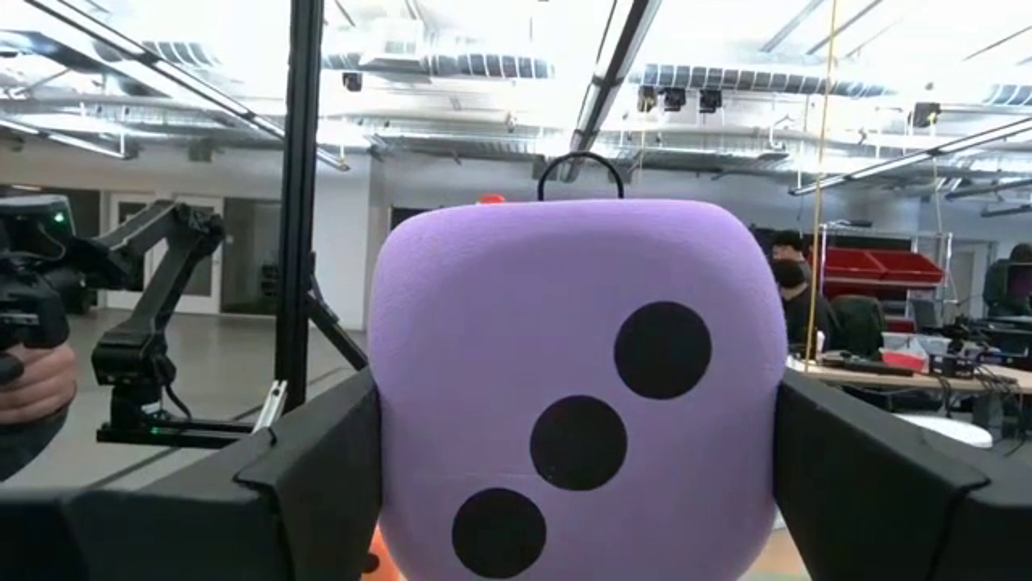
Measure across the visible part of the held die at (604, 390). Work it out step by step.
True size ≈ 7.0 cm
Opposite edges: (381, 390), (776, 390)
Apparent size = 776 − 381 = 395 px
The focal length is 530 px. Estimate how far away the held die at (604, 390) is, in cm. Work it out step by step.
Distance = focal length × true size ÷ apparent size = 530 × 7.0 ÷ 395 = 9.4 cm
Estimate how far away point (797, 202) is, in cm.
508.4
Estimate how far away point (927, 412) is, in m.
2.201
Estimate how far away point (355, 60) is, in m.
3.797
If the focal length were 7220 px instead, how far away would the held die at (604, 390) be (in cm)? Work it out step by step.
Distance = focal length × true size ÷ apparent size = 7220 × 7.0 ÷ 395 = 127.9 cm
